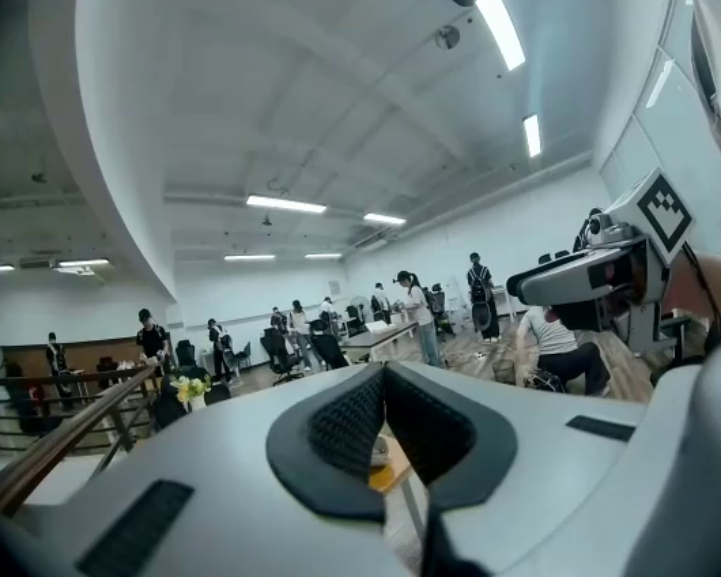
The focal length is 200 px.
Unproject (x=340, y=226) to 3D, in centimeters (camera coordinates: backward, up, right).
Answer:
(-583.9, 180.3, -59.4)

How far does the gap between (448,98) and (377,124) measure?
1.20 meters

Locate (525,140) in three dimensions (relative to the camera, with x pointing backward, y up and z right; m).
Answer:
(-3.123, 3.329, 3.751)

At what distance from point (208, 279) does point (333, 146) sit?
481.3 centimetres

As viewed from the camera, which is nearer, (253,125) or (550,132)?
(253,125)

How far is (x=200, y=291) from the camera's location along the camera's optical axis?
4.94 m

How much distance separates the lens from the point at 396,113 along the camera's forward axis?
2.48m

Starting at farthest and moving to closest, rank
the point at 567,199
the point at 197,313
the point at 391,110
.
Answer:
1. the point at 197,313
2. the point at 567,199
3. the point at 391,110

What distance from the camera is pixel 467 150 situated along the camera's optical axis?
3.49m

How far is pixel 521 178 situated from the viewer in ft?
11.37

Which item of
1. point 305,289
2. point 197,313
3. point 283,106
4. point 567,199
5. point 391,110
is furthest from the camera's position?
point 305,289

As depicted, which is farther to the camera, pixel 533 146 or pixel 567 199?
pixel 567 199

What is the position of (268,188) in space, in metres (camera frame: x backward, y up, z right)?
(-3.370, 1.787, -1.713)

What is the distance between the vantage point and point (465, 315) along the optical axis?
4.94 meters

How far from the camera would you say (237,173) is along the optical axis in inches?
113.23

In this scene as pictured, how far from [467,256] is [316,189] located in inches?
158.73

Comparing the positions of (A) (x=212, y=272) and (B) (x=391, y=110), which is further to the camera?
(A) (x=212, y=272)

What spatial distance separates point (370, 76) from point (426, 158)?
7.597 feet

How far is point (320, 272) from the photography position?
7163mm

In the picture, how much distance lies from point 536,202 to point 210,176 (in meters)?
6.64

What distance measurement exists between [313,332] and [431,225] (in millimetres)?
4571

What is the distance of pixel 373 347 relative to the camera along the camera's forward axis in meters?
2.43

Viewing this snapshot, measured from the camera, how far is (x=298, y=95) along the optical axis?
73.60 inches
